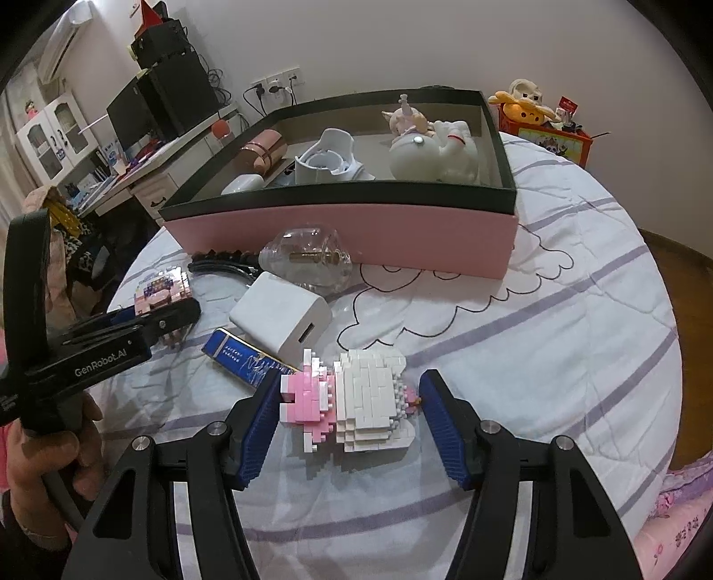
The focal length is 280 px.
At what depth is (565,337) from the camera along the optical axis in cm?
11.3

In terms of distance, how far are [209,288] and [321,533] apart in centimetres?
18.6

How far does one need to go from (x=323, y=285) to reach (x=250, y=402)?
8.6cm

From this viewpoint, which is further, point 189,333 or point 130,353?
point 189,333

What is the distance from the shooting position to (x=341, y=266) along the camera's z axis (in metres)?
0.159

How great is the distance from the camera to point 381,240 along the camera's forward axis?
0.503 ft

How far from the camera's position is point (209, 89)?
2.668 ft

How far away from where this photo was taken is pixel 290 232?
16.3 cm

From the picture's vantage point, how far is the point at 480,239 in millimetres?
128

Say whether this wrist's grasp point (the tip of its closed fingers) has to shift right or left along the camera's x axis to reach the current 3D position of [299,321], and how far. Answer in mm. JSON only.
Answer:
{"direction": "left", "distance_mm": 27}

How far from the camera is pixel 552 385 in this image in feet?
0.336

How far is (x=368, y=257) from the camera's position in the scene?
168mm

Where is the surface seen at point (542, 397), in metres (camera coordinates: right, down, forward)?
(0.090, 0.043, 0.101)

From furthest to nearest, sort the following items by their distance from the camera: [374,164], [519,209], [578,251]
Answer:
1. [374,164]
2. [519,209]
3. [578,251]

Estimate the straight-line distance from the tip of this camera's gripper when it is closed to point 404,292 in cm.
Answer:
5.9

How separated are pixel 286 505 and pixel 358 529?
0.036 m

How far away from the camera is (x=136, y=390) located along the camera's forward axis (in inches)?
6.14

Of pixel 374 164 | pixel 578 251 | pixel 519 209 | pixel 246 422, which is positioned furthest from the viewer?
pixel 374 164

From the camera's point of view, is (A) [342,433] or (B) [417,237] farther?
(B) [417,237]

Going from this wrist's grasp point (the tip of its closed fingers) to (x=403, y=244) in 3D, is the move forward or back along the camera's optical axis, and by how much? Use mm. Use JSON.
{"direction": "forward", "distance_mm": 21}

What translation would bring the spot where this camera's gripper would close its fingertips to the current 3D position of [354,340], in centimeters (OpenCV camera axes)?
(0.1, -1.8, 1.6)

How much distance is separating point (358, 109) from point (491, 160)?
0.639 feet

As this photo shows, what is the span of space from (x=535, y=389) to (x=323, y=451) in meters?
0.104

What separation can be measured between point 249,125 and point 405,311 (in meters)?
1.365

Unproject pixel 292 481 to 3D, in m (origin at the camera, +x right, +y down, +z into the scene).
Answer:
(-0.028, 0.082, 0.108)

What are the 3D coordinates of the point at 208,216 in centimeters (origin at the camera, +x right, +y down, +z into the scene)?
(-10.8, -6.8, 18.1)

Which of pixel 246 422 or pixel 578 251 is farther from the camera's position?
pixel 578 251
